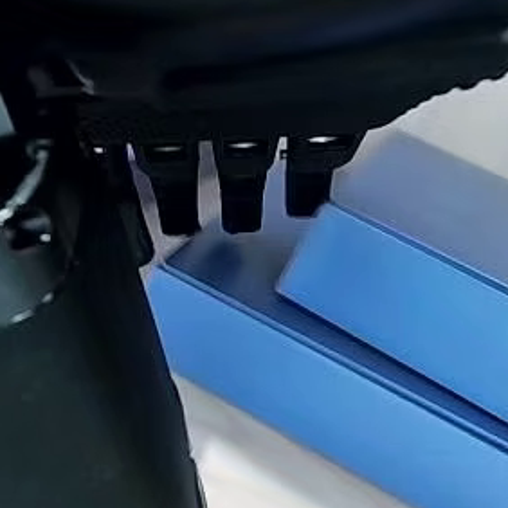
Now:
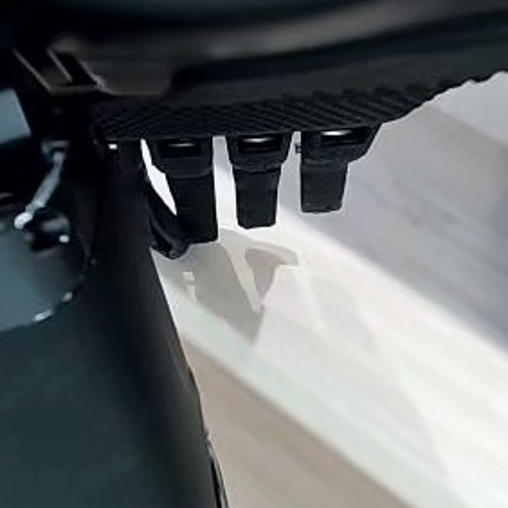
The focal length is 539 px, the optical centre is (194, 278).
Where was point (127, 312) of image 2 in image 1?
on the gripper
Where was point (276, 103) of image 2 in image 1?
on the gripper
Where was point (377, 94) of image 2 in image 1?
on the gripper
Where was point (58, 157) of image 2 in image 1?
on the gripper
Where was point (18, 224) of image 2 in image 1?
moved
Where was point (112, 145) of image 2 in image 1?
on the gripper
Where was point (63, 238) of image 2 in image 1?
on the gripper
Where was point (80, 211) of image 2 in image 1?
on the gripper
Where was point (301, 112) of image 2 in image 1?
on the gripper
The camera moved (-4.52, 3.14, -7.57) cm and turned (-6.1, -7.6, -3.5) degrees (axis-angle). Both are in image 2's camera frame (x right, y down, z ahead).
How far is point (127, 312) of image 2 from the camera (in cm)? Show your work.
Same point in image 1: it moves with the camera, so can't triangulate
Depth by eye: about 7.0 cm
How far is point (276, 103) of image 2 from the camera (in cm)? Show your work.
Same point in image 1: it moves with the camera, so can't triangulate
Depth by eye: about 6.8 cm
